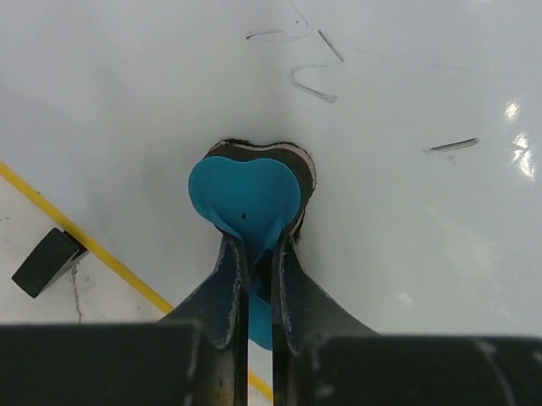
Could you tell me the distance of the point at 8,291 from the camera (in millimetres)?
190

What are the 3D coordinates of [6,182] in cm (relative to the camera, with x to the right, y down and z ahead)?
(-12.3, -1.0, 19.8)

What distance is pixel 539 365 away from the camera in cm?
3.5

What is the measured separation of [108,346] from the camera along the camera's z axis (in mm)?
35

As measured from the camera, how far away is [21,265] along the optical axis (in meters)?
0.180

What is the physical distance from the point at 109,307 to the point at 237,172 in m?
0.116

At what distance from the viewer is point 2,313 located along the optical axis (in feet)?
0.613

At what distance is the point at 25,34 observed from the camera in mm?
215

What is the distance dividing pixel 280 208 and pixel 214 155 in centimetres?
2.6

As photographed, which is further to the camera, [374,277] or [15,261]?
[15,261]

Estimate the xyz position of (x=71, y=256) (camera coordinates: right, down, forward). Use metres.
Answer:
(-0.084, 0.023, 0.182)

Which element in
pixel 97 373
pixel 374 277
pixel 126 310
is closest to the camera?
pixel 97 373

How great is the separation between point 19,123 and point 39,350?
20.6 cm

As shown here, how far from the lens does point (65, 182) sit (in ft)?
0.678

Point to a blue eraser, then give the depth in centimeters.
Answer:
(247,191), 12.9 centimeters

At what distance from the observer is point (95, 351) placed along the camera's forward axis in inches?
1.36

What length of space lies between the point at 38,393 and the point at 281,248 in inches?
3.98

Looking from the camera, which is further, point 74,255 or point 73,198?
point 73,198
